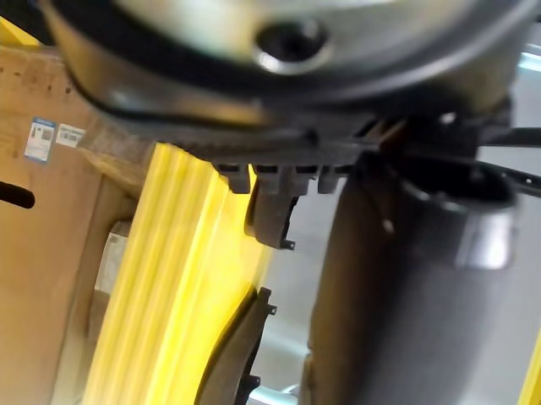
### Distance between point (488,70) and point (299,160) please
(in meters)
0.044 m.

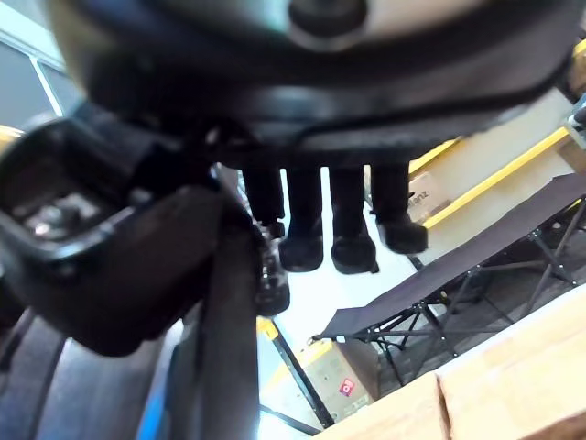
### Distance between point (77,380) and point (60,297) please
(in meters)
0.055 m.

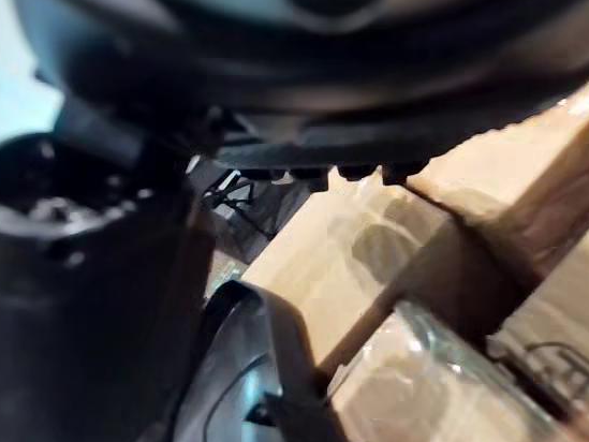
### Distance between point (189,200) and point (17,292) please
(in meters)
0.032 m.

